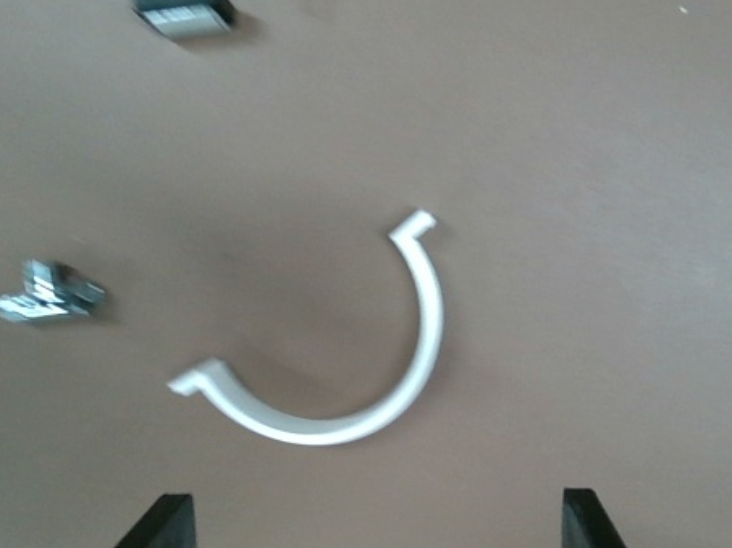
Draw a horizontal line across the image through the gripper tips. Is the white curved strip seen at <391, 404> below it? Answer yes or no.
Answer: No.
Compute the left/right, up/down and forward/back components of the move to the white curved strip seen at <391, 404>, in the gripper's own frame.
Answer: Left 0.8 cm, down 4.1 cm and forward 22.1 cm.
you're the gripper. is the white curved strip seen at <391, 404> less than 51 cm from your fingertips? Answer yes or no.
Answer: Yes.
